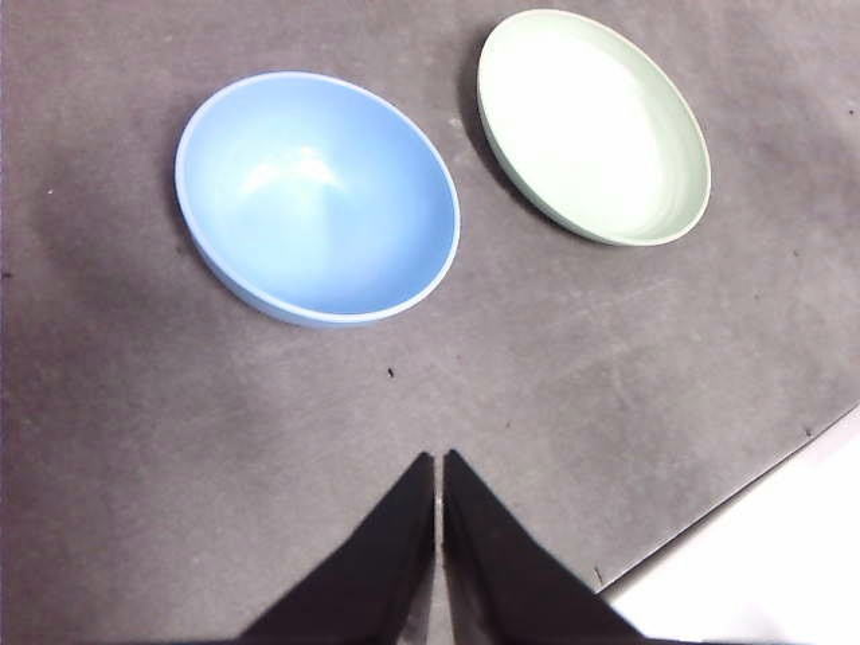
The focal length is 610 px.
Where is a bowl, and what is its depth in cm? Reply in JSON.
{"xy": [319, 200], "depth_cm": 34.1}
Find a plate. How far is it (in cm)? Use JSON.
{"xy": [591, 124], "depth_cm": 47.3}
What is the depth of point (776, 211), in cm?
53.8
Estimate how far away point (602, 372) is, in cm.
39.1
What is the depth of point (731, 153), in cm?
54.3
